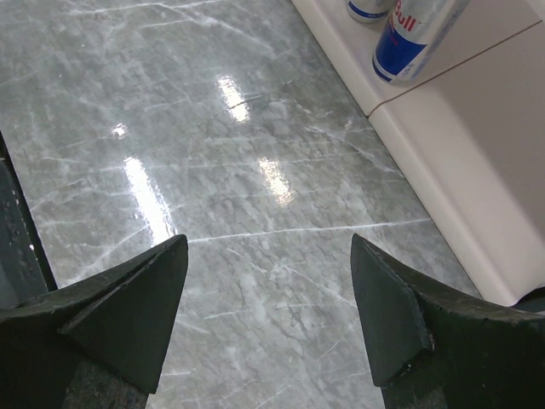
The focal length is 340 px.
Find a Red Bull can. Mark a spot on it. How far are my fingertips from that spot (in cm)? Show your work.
Where the fingertips would meet: pixel (266, 244), depth ≈ 14.9 cm
Red Bull can: pixel (409, 38), depth ≈ 28.8 cm
Ahead = object depth − fingertip depth = 28.8 − 14.9 = 13.9 cm
Right of the fingertips ≈ 11.9 cm
Down from the fingertips ≈ -16.1 cm
Straight-line distance = √(ahead² + right² + down²) = √(13.9² + 11.9² + (-16.1)²) = 24.4 cm
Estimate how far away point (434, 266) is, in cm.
34.0
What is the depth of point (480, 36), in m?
0.368
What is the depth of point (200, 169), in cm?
35.7
